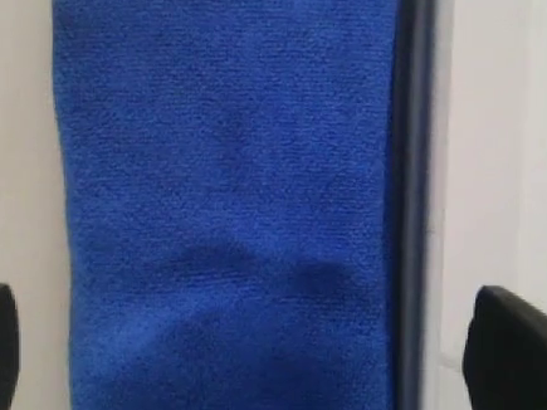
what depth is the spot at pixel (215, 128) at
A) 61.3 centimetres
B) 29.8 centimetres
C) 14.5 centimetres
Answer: C) 14.5 centimetres
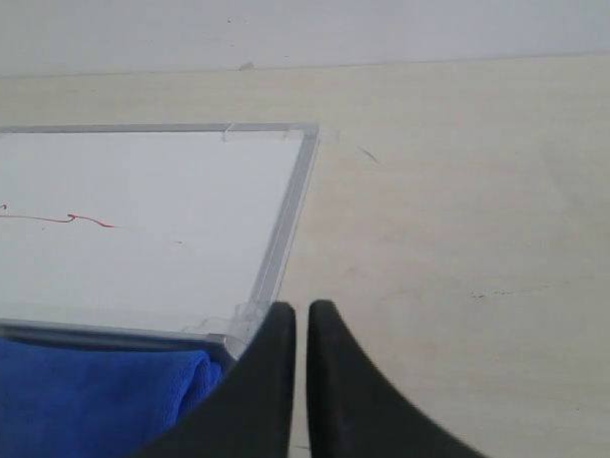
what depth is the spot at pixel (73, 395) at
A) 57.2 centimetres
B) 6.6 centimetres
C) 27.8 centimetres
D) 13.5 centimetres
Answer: C) 27.8 centimetres
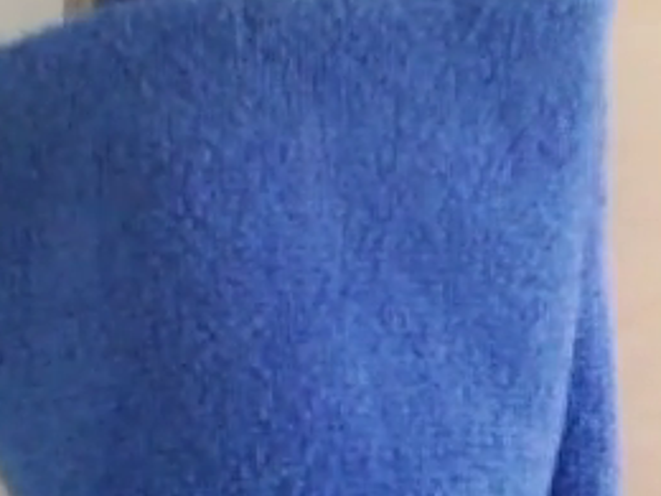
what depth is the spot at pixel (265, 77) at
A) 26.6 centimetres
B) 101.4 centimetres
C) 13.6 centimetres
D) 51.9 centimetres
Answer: C) 13.6 centimetres
